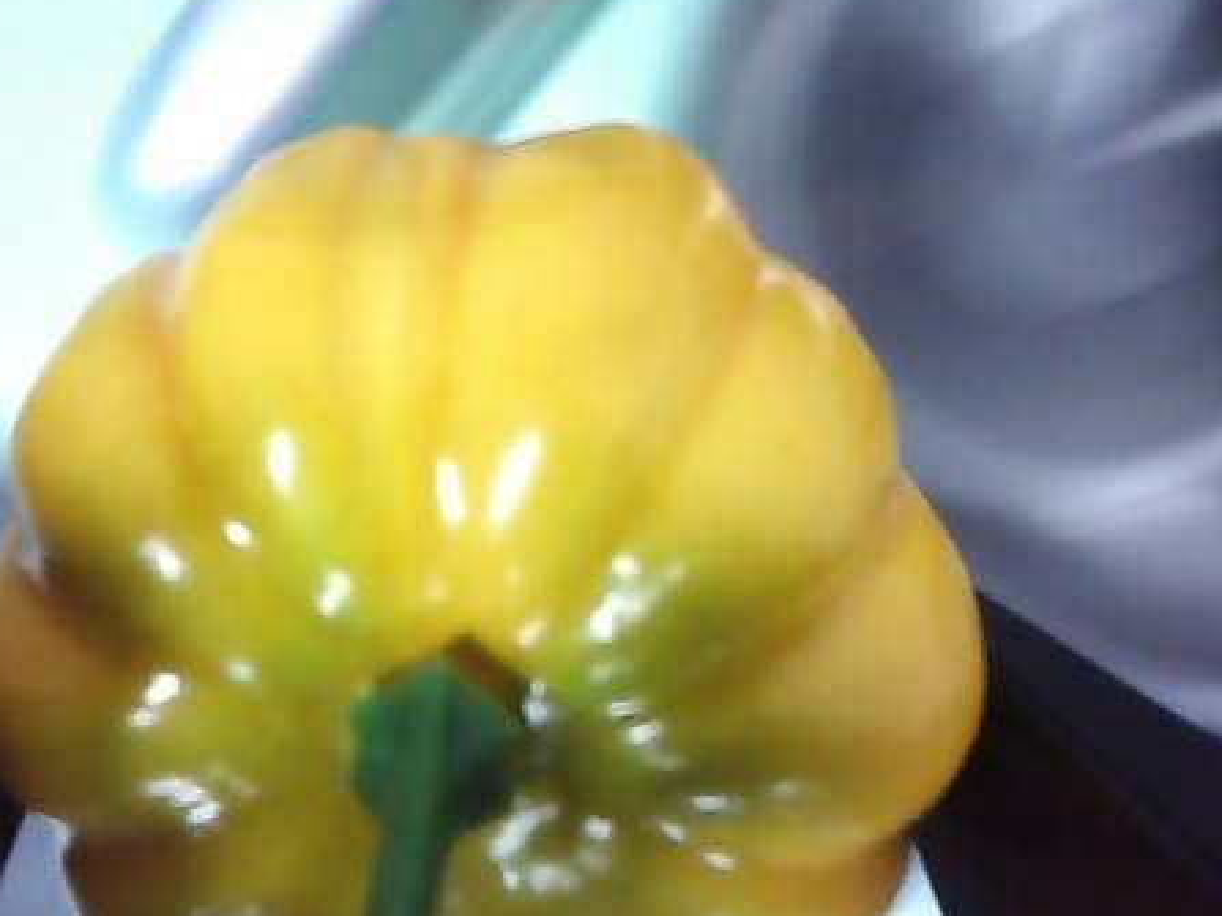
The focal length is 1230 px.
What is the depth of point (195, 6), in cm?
16.6
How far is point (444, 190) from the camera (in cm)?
9.2
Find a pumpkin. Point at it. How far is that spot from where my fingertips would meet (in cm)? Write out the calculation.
Where the fingertips would meet: pixel (469, 582), depth: about 12.3 cm
Pumpkin: pixel (479, 540), depth: about 8.1 cm
Ahead = object depth - fingertip depth = 8.1 - 12.3 = -4.2 cm
Right of the fingertips: about 0.0 cm
Down from the fingertips: about -1.3 cm
Total distance = sqrt(ahead^2 + right^2 + down^2) = sqrt((-4.2)^2 + 0.0^2 + (-1.3)^2) = 4.4 cm
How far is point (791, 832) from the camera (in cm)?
8.4
